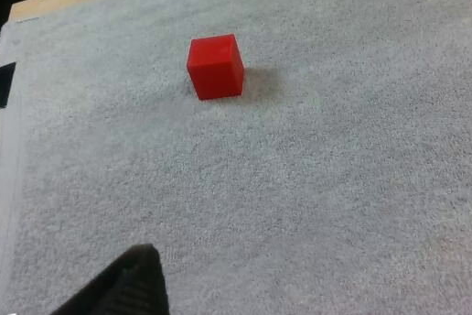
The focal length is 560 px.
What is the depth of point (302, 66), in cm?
49.1
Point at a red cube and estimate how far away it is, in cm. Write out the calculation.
Location: (215, 65)
Edge pixels: (211, 36), (220, 98)
Size in pixels = √((220 - 211)² + (98 - 36)²) = 63 px
Physical size ≈ 5.3 cm
Distance from the camera = focal length · physical size / size in pixels = 560 · 5.3 / 63 = 47.1 cm
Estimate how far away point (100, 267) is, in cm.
37.5
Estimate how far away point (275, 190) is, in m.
0.398
